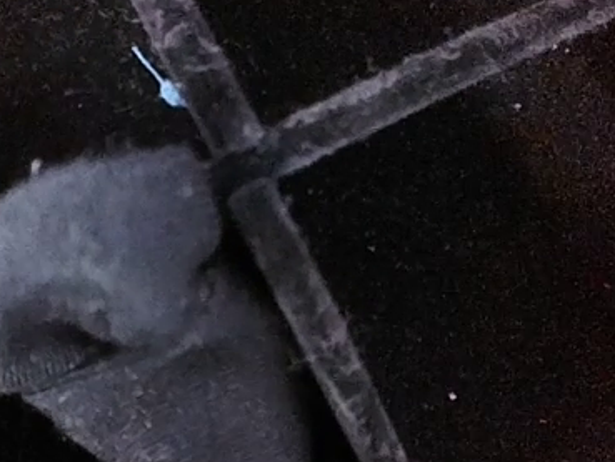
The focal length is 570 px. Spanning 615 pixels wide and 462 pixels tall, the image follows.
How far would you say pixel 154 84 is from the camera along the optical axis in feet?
0.323

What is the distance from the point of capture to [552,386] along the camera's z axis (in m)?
0.115

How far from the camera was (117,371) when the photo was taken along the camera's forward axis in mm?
58

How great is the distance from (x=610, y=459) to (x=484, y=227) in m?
0.054

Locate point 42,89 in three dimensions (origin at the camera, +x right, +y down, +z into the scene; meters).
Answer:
(-0.049, -0.027, 0.096)

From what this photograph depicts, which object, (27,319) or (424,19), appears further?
(424,19)

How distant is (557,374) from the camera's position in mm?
115

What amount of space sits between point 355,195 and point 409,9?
3.7cm

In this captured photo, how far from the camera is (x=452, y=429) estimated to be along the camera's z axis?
0.114 meters

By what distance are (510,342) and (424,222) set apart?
0.032 m

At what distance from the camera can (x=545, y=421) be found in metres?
0.115

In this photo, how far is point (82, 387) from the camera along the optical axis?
0.190ft

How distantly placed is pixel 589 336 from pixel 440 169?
51mm

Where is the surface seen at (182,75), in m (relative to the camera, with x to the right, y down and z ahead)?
(-0.011, -0.014, 0.049)

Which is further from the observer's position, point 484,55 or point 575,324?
point 575,324

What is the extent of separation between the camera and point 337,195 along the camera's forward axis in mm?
105

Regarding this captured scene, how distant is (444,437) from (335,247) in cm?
4.8

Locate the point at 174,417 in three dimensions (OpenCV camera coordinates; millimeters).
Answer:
(-15, 21, 60)

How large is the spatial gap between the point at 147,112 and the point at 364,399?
6.8 cm

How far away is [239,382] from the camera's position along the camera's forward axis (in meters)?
0.061

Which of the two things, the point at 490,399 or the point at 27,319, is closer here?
the point at 27,319
